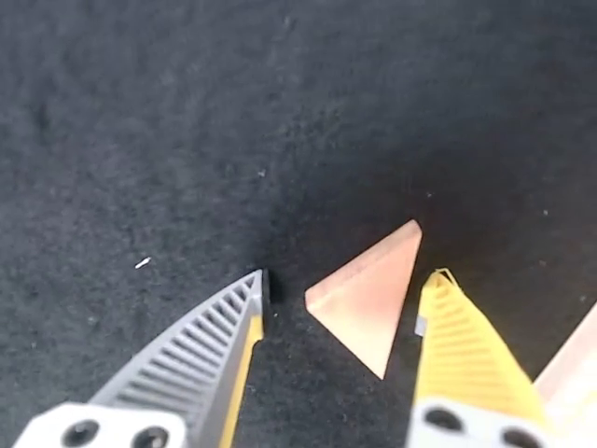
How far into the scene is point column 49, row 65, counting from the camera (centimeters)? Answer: Close to 8.6 centimeters.
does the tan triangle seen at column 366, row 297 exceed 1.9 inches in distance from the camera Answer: yes
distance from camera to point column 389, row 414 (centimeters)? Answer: About 13.3 centimeters.
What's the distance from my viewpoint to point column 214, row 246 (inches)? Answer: About 4.1 inches from the camera.
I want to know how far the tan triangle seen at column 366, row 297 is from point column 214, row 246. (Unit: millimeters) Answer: Straight line: 42 millimeters.
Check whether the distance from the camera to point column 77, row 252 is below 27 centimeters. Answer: yes
